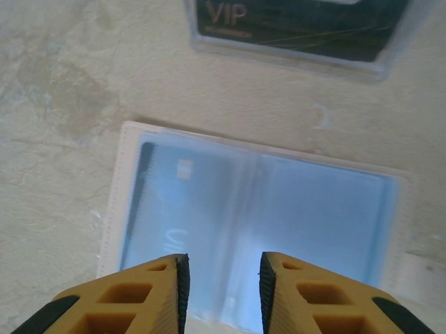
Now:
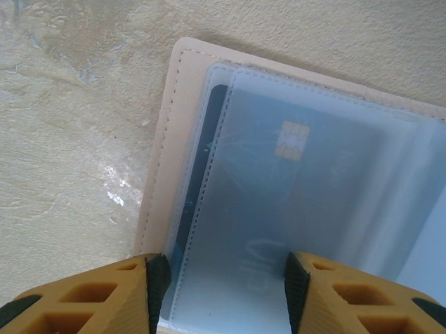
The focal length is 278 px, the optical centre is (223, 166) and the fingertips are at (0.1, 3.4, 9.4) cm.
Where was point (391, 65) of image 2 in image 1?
[237, 125]
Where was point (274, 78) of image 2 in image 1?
[174, 137]
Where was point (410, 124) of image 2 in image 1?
[244, 155]
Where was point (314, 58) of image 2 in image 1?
[197, 125]
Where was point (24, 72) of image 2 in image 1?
[47, 144]
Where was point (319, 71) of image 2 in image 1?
[200, 131]
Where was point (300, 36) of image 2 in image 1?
[188, 114]
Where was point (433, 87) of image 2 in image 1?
[261, 135]
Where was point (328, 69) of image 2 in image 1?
[204, 130]
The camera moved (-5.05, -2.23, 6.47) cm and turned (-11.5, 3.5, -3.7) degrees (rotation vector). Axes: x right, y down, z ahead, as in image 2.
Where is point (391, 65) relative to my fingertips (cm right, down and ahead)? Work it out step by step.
In image 1: (237, 125)
Lens distortion: small
With the camera's turn undone = (237, 125) rotated by (11.5, -3.5, 3.7) degrees = (225, 66)
Parallax in x = 225 - 391 = -166 px
Pixels from centre = 225 - 223 = 2 px
Depth = (focal length × move right - pixels from centre × move ahead) / parallax = (278 × (-5.05) - 2 × 6.47) / (-166) = (-1403.9 - 12.94) / (-166) = -1416.84 / (-166) = 8.5 cm
Right of the camera = (x - centre x) × depth / focal length = (391 - 223) × 8.5 / 278 = 5.1 cm
Down from the camera = (y - centre y) × depth / focal length = (65 - 166) × 8.5 / 278 = -3.1 cm
Offset = (right, down, depth) - fingertips = (5.1, -3.1, 8.5) - (0.1, 3.4, 9.4) = (5.0, -6.5, -0.9) cm
Between the fingers? no
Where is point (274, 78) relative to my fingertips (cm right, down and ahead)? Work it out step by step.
In image 1: (174, 137)
Lens distortion: small
With the camera's turn undone = (174, 137) rotated by (11.5, -3.5, 3.7) degrees = (158, 74)
Parallax in x = 158 - 274 = -116 px
Pixels from centre = 158 - 223 = -65 px
Depth = (focal length × move right - pixels from centre × move ahead) / parallax = (278 × (-5.05) - (-65) × 6.47) / (-116) = (-1403.9 - (-420.55)) / (-116) = -983.35 / (-116) = 8.5 cm
Right of the camera = (x - centre x) × depth / focal length = (274 - 223) × 8.5 / 278 = 1.6 cm
Down from the camera = (y - centre y) × depth / focal length = (78 - 166) × 8.5 / 278 = -2.7 cm
Offset = (right, down, depth) - fingertips = (1.6, -2.7, 8.5) - (0.1, 3.4, 9.4) = (1.5, -6.1, -0.9) cm
Between the fingers? no
